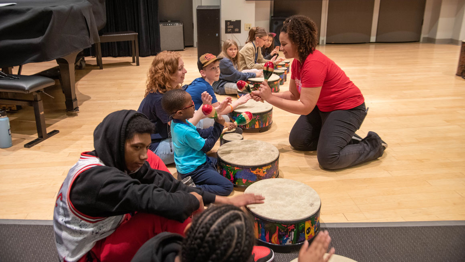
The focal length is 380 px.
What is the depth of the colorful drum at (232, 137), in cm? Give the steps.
Edge pixels: (219, 138), (242, 131)
True size ≈ 19.7 cm
Apparent size = √((242 - 219)² + (138 - 131)²) = 24 px
Distance = focal length · true size / apparent size = 380 · 19.7 / 24 = 311.9 cm
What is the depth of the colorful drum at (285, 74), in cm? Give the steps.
Edge pixels: (277, 67), (286, 81)
True size ≈ 25.6 cm
Apparent size = √((286 - 277)² + (81 - 67)²) = 17 px
Distance = focal length · true size / apparent size = 380 · 25.6 / 17 = 572.2 cm
